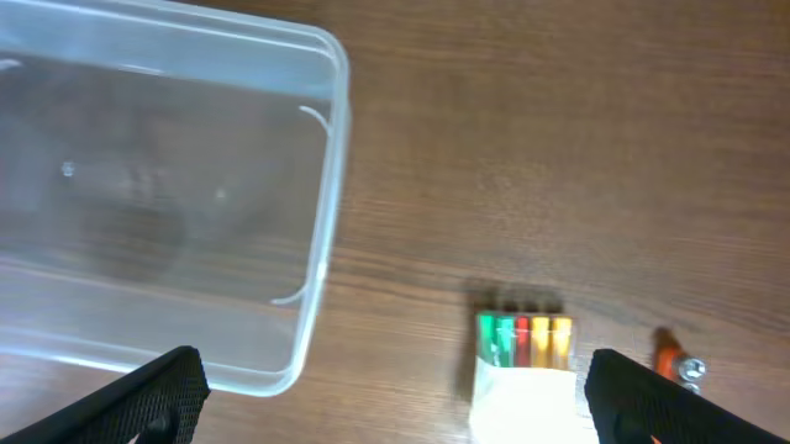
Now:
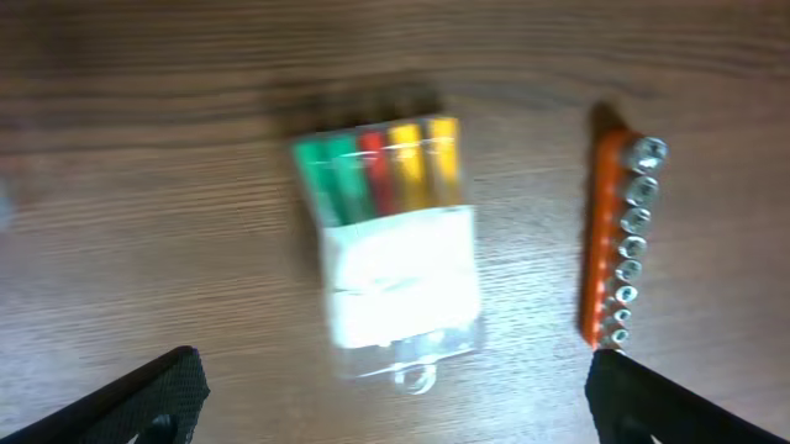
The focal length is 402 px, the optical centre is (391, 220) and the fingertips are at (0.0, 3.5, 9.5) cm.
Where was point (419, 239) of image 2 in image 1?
[540, 386]
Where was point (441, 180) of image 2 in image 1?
[557, 354]
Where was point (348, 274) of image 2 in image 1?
[491, 396]
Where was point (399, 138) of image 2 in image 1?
[537, 324]
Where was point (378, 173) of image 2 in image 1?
[522, 341]
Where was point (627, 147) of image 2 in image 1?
[679, 360]
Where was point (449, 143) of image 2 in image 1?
[566, 333]
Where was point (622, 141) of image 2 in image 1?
[675, 355]
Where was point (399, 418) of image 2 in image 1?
out of view
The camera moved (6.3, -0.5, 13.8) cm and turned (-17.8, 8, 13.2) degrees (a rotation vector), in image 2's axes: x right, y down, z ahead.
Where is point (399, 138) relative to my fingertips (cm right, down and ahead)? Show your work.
Same point in image 1: (537, 324)
Lens distortion: small
Without the rotation = (537, 324) rotated by (17.8, -8, -13.2) degrees = (479, 169)
Disparity in x = 479 − 399 = 80 px
Pixels from centre = 479 − 391 = 88 px
Depth = (focal length × move right − pixels from centre × move ahead) / disparity = (402 × 6.3 − 88 × 13.8) / 80 = (2532.6 − 1214.4) / 80 = 1318.2 / 80 = 16.5 cm
Right of the camera = (x − centre x) × depth / focal length = (399 − 391) × 16.5 / 402 = 0.3 cm
Down from the camera = (y − centre y) × depth / focal length = (138 − 220) × 16.5 / 402 = -3.4 cm
Offset = (right, down, depth) − fingertips = (0.3, -3.4, 16.5) − (0.0, 3.5, 9.5) = (0.3, -6.9, 7.0) cm
Between the fingers? no
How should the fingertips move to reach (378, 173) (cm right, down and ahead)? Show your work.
Same point in image 1: (522, 341)
Lens distortion: small
Without the rotation = (522, 341) rotated by (17.8, -8, -13.2) degrees = (468, 187)
Disparity in x = 468 − 378 = 90 px
Pixels from centre = 468 − 391 = 77 px
Depth = (focal length × move right − pixels from centre × move ahead) / disparity = (402 × 6.3 − 77 × 13.8) / 90 = (2532.6 − 1062.6) / 90 = 1470 / 90 = 16.3 cm
Right of the camera = (x − centre x) × depth / focal length = (378 − 391) × 16.3 / 402 = -0.5 cm
Down from the camera = (y − centre y) × depth / focal length = (173 − 220) × 16.3 / 402 = -1.9 cm
Offset = (right, down, depth) − fingertips = (-0.5, -1.9, 16.3) − (0.0, 3.5, 9.5) = (-0.5, -5.4, 6.8) cm
Between the fingers? no
